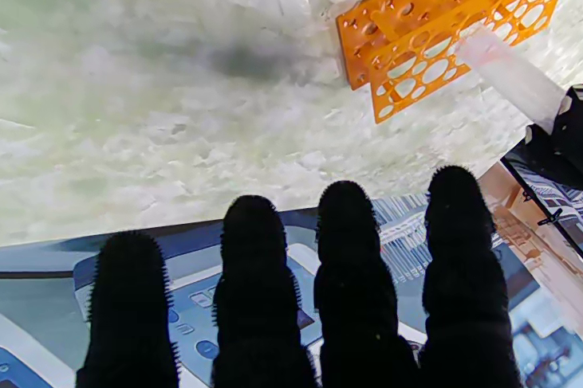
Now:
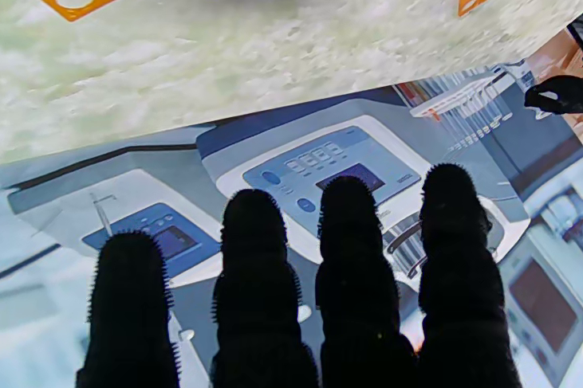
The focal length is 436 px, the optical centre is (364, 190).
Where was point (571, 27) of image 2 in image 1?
[507, 163]
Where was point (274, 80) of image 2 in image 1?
[162, 189]
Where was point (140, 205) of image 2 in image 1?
out of view
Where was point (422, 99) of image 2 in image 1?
hidden
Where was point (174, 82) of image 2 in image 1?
[5, 180]
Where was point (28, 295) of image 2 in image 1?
out of view
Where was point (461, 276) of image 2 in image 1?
on the gripper
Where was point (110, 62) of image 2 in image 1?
out of view
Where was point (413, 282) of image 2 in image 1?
out of view
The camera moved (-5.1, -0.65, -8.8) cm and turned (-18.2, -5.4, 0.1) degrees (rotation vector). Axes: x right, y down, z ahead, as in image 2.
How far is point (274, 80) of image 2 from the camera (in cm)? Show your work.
In image 1: (162, 189)
Lens distortion: small
Corrected for the turn = (162, 189) rotated by (18.2, 5.4, -0.1) degrees = (201, 49)
Shift in x = 201 - 274 = -73 px
Pixels from centre = 201 - 364 = -163 px
Depth = (focal length * move right - pixels from centre * move ahead) / shift = (436 * (-5.1) - (-163) * (-8.8)) / (-73) = (-2223.6 - 1434.4) / (-73) = -3658 / (-73) = 50.1 cm
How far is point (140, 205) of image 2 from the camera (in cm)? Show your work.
In image 1: out of view, so can't triangulate
Depth: about 55.9 cm
